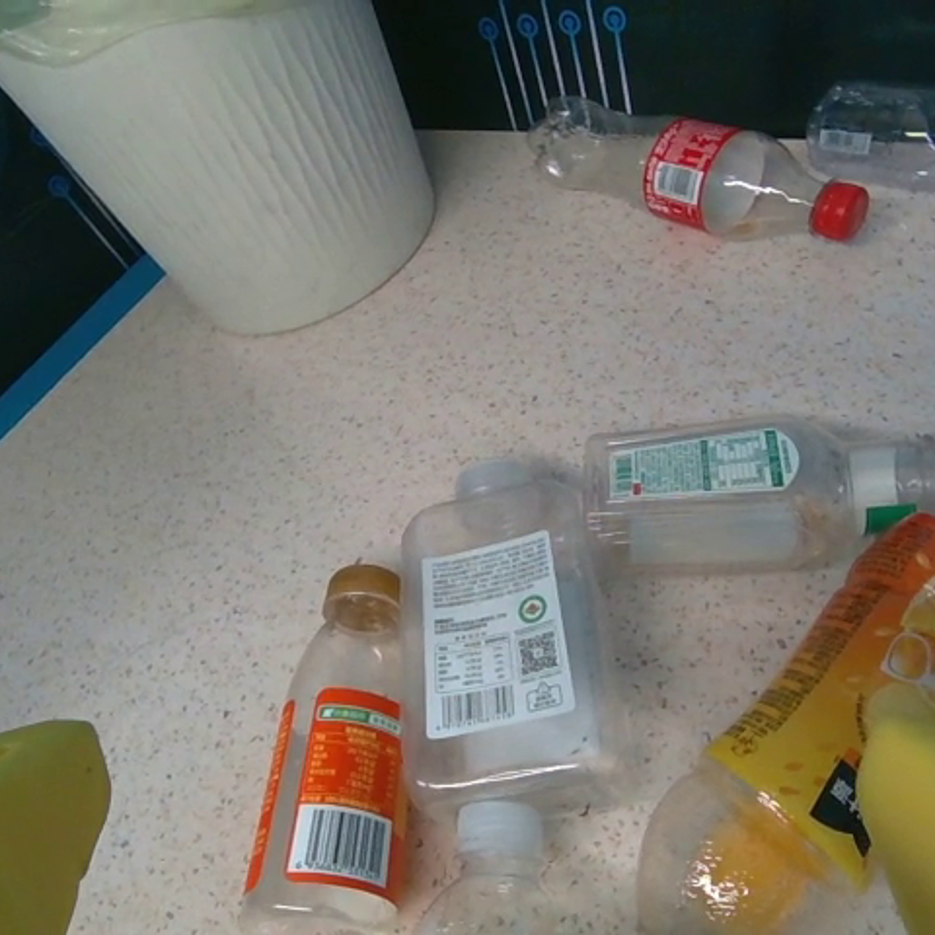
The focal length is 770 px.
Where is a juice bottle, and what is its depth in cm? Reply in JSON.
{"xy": [330, 848], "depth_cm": 27.3}
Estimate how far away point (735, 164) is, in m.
0.445
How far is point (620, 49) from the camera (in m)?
0.550
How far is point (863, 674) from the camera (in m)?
0.250
